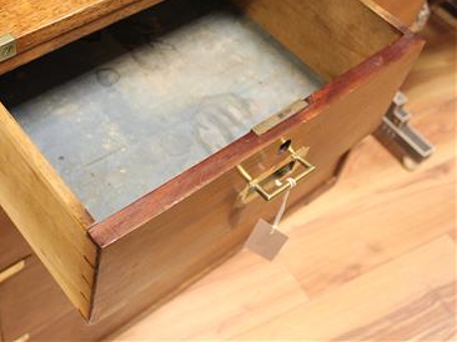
[request] Tell me the width of the white paper tag at column 269, row 232 in the real world.
[reply] 0.04 m.
[request] Give the 3D distance separating the drawer side panel at column 38, row 201 and the white paper tag at column 269, row 232.
[reply] 0.33 m.
[request] Depth reading at the drawer side panel at column 38, row 201?
[reply] 1.02 m.
